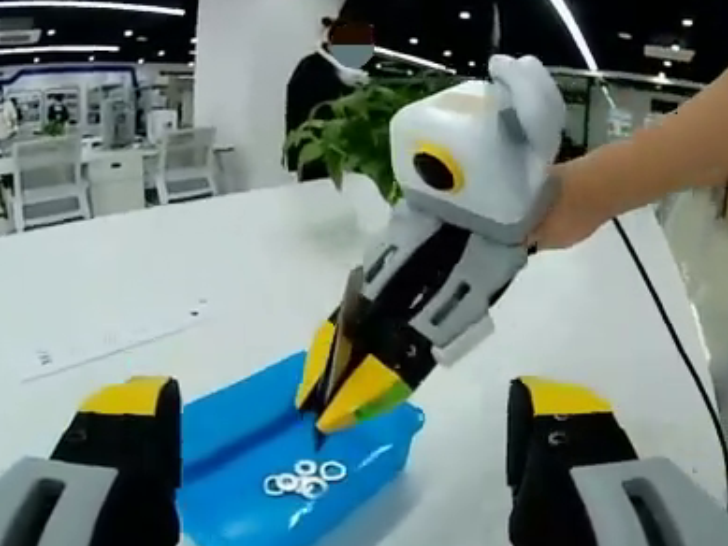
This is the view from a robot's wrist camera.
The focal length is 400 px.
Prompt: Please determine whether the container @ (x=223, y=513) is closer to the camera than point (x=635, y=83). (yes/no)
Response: Yes

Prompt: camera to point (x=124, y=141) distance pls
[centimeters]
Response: Roughly 269.0 cm

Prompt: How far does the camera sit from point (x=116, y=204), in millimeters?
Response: Roughly 2161 mm

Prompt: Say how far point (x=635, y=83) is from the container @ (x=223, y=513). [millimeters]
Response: Roughly 6308 mm

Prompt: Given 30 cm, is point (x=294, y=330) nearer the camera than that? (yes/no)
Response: No

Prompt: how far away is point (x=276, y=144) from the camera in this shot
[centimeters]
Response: Roughly 309.8 cm

